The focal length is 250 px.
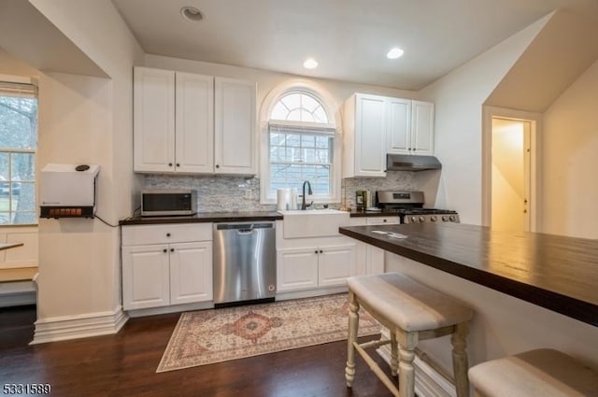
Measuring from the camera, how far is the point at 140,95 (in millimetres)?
2592

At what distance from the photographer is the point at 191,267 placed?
249 centimetres

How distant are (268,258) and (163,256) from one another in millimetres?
1002

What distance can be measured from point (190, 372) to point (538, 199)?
166 inches

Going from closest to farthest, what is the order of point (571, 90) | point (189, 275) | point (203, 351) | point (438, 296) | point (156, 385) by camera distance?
1. point (438, 296)
2. point (156, 385)
3. point (203, 351)
4. point (189, 275)
5. point (571, 90)

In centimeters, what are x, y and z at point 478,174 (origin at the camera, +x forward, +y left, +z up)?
(300, -212, 29)

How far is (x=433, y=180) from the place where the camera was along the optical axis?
3.70 meters

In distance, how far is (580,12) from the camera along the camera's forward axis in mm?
2293

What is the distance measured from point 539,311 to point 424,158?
9.44 ft

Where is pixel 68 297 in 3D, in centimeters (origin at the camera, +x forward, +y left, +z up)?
(210, 190, -82)

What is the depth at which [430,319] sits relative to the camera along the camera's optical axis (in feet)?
3.51

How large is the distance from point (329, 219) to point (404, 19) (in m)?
2.06

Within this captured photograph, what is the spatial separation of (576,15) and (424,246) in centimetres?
298

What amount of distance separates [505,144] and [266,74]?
12.9 feet

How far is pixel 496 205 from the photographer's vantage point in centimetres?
416

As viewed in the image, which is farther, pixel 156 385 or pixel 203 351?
pixel 203 351

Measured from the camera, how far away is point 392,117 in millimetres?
3430

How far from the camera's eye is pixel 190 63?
10.0 feet

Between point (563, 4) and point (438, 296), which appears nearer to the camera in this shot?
point (438, 296)

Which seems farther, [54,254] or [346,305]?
[346,305]

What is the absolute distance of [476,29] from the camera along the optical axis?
98.5 inches

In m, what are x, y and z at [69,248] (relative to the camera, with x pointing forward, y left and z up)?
(2.09, 1.88, -0.41)

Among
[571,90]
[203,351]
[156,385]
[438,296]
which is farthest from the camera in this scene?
[571,90]
